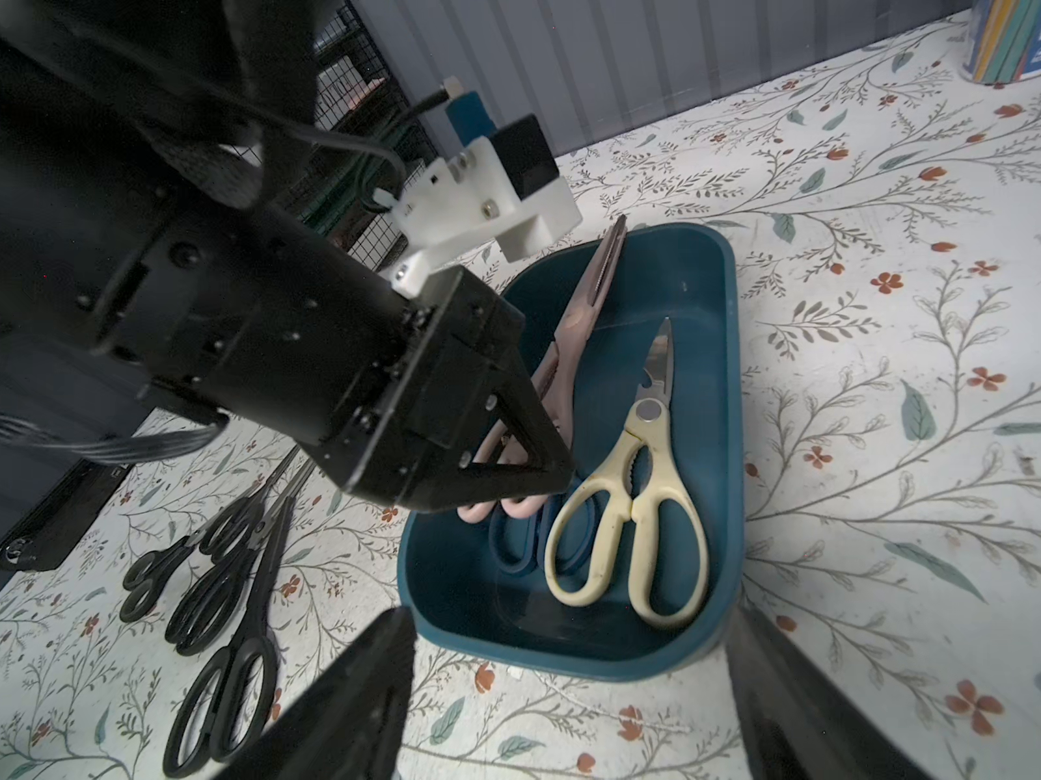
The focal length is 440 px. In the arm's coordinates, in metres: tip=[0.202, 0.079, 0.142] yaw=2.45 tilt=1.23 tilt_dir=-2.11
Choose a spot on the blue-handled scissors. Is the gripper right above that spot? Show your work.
Blue-handled scissors: pixel (566, 567)
Where the gripper would land: (702, 721)
Offset right in the picture ~ -0.060 m
Offset up in the picture ~ 0.065 m
Picture right, in the arm's axes = (cos(yaw), sin(yaw)) = (cos(2.45), sin(2.45)) = (-0.770, 0.638)
Picture up, in the arm's axes = (-sin(yaw), cos(yaw)) = (-0.638, -0.770)
Move = offset right * picture right + offset up * picture up = -0.060 * (-0.770, 0.638) + 0.065 * (-0.638, -0.770) = (0.005, -0.088) m
Target = tip + move = (0.202, 0.079) + (0.005, -0.088) = (0.207, -0.009) m
Distance to move = sqrt(0.005**2 + (-0.088)**2) = 0.088 m
Lined up (within 0.02 m)? 0.088 >= 0.02, so no
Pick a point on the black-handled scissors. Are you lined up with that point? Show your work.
Black-handled scissors: pixel (206, 608)
Where the gripper would land: (702, 721)
Offset right in the picture ~ -0.369 m
Offset up in the picture ~ 0.077 m
Picture right, in the arm's axes = (cos(yaw), sin(yaw)) = (cos(2.45), sin(2.45)) = (-0.770, 0.638)
Picture up, in the arm's axes = (-sin(yaw), cos(yaw)) = (-0.638, -0.770)
Move = offset right * picture right + offset up * picture up = -0.369 * (-0.770, 0.638) + 0.077 * (-0.638, -0.770) = (0.235, -0.295) m
Target = tip + move = (0.202, 0.079) + (0.235, -0.295) = (0.437, -0.216) m
Distance to move = sqrt(0.235**2 + (-0.295)**2) = 0.377 m
Lined up (within 0.02 m)? 0.377 >= 0.02, so no
